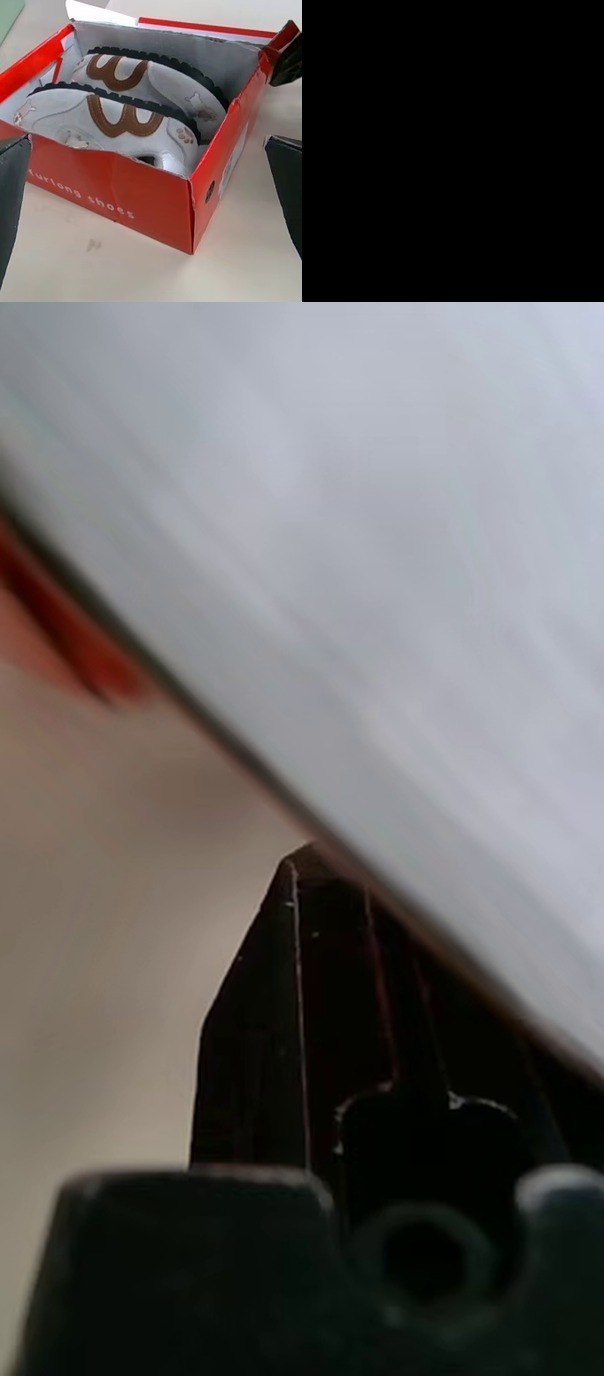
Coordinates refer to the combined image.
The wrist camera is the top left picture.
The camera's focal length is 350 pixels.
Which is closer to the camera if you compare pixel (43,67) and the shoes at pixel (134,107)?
The shoes at pixel (134,107).
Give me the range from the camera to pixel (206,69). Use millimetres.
309 millimetres.
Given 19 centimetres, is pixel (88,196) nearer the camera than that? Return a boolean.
False
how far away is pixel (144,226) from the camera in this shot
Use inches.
9.9 inches.
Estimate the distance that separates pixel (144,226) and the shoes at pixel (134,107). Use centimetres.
9.0 centimetres.
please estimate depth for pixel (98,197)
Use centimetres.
25.4 centimetres.
